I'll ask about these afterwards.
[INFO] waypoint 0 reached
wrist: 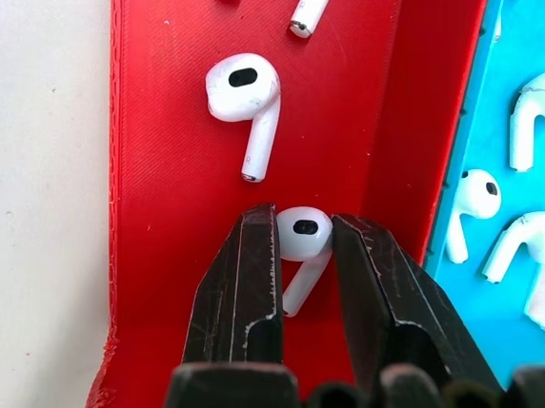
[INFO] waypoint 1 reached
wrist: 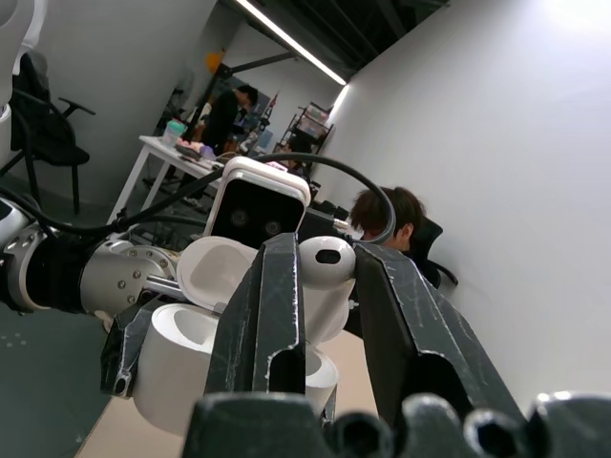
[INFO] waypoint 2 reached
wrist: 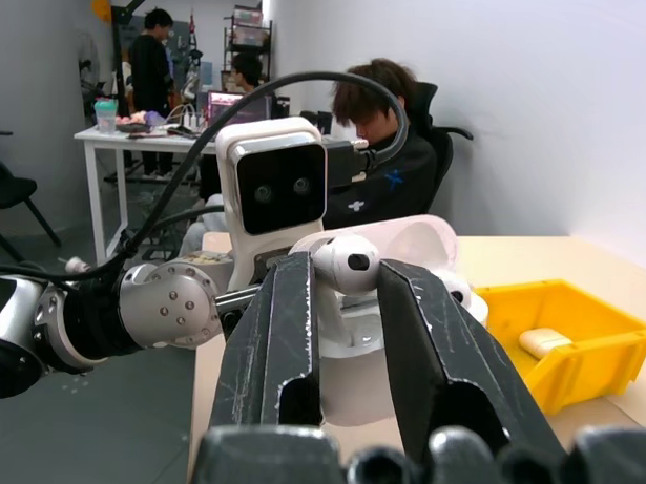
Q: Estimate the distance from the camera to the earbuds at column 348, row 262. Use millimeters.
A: It's about 99 mm away.
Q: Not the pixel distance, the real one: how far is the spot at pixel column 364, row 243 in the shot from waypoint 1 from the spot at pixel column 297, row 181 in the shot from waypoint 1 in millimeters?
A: Approximately 99 mm.
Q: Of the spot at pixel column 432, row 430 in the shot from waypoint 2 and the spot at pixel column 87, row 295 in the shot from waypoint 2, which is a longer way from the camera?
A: The spot at pixel column 87, row 295 in the shot from waypoint 2, I'd say.
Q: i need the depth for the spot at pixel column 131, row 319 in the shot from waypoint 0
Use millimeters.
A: I'd estimate 107 mm.
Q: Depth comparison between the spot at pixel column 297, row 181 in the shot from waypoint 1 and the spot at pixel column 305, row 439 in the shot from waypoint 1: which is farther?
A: The spot at pixel column 297, row 181 in the shot from waypoint 1 is more distant.
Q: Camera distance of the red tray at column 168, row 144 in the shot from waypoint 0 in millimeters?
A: 95 mm, roughly.
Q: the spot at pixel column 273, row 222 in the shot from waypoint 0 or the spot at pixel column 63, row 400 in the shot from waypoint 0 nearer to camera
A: the spot at pixel column 273, row 222 in the shot from waypoint 0
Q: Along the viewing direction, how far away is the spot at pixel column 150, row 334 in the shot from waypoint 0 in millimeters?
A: Estimated at 107 mm.
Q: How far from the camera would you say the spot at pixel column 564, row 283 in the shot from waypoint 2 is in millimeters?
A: Somewhere near 472 mm.
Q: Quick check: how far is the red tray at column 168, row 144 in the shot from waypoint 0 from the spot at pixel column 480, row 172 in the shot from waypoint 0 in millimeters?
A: My estimate is 89 mm.
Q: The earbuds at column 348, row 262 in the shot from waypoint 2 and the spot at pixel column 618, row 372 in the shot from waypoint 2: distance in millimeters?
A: approx 394 mm
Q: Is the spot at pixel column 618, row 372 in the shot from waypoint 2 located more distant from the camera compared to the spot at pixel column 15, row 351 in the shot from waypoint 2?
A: yes
